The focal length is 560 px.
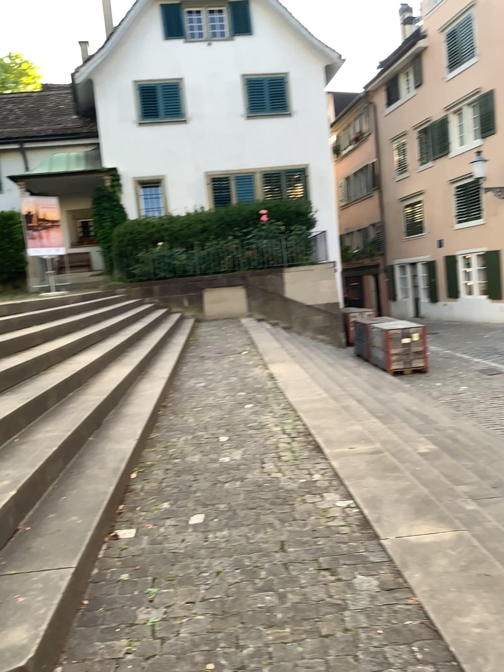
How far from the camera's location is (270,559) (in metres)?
2.19

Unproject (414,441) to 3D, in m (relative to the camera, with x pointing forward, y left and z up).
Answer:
(3.83, -1.12, -0.77)

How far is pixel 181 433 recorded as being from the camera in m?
4.01

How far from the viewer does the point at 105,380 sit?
478cm

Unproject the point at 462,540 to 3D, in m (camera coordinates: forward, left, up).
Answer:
(2.22, -0.83, -0.84)

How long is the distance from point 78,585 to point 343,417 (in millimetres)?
2549

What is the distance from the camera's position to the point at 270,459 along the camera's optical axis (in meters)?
3.34

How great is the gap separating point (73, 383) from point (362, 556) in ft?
9.64

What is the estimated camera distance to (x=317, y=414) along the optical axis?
4.22m

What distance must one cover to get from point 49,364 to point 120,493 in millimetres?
2270

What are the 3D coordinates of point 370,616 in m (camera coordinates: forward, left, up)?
(1.79, -0.38, -0.92)

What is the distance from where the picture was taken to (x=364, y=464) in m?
3.13

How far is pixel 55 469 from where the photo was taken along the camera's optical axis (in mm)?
2809

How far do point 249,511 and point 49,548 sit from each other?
91 cm

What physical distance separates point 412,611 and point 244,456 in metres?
1.72

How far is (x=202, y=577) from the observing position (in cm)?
210

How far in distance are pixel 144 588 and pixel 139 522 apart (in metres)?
0.54

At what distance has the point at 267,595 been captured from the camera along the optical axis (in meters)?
1.95
